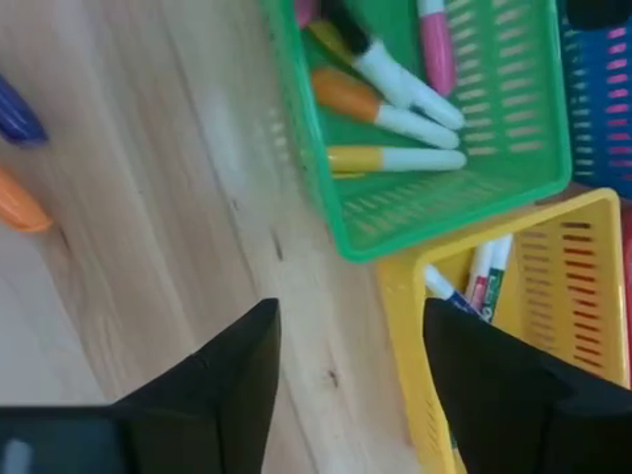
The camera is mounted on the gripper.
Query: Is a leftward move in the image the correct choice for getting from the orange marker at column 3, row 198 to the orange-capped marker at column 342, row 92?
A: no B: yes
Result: A
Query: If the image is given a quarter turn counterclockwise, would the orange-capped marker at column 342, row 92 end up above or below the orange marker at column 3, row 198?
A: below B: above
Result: B
